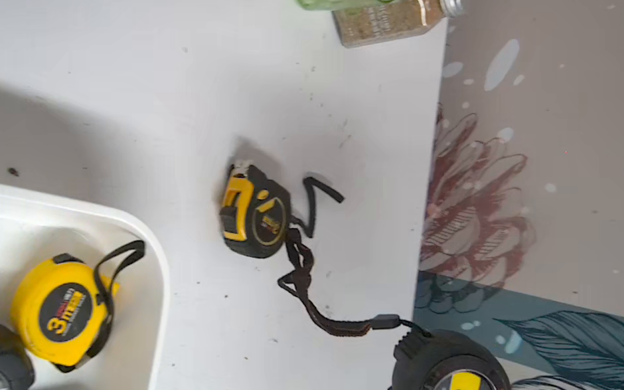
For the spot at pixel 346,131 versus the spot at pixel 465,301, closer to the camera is the spot at pixel 346,131.
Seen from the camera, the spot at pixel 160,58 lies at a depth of 31.6cm.
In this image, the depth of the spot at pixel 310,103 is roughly 45.0cm.
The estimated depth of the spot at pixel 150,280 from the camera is 26.1cm.
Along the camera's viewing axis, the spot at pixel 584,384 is 60.6cm out.
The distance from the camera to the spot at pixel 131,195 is 30.4cm.
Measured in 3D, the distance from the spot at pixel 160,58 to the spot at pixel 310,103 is 17.2cm.
